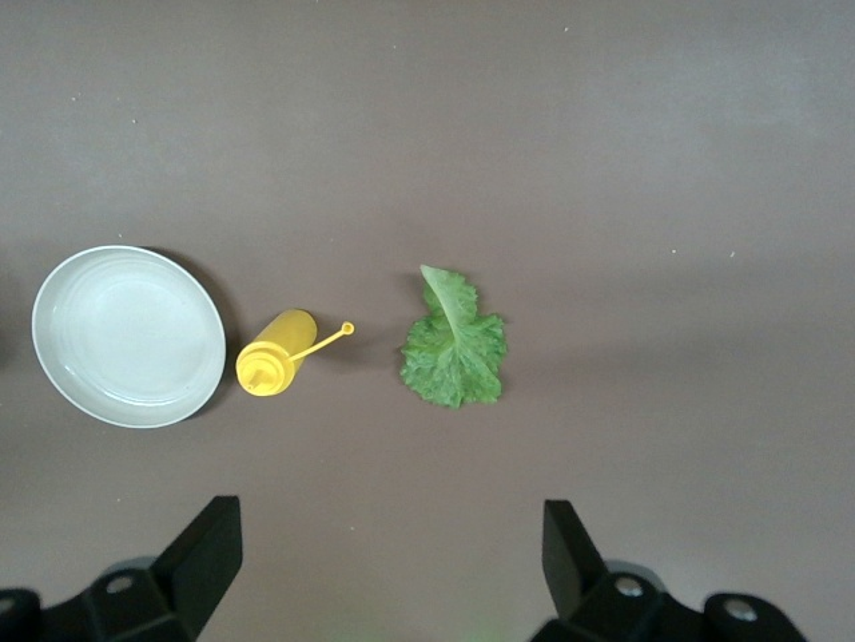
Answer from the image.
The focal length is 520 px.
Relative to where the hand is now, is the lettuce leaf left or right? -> Right, judging by the image.
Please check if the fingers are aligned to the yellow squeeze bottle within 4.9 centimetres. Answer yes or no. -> no
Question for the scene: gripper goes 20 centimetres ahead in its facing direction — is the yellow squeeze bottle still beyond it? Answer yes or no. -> yes
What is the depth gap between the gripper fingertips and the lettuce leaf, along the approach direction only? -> Something like 38.5 centimetres.
